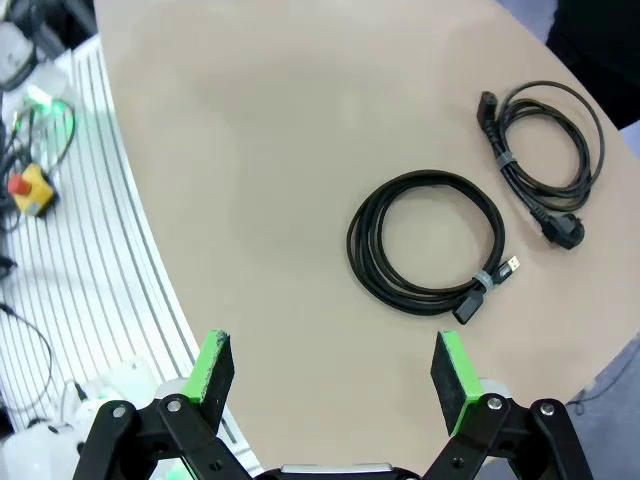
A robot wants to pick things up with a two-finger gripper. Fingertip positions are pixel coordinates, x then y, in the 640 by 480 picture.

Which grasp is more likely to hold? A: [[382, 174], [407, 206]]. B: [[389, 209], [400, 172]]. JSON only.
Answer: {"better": "A", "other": "slips"}

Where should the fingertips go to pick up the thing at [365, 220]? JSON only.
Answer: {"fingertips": [[461, 271], [492, 299]]}

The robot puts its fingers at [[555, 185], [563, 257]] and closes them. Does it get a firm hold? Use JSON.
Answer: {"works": true}

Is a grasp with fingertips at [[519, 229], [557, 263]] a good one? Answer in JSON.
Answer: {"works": false, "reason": "slips"}

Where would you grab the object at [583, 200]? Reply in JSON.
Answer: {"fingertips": [[507, 205], [535, 175]]}

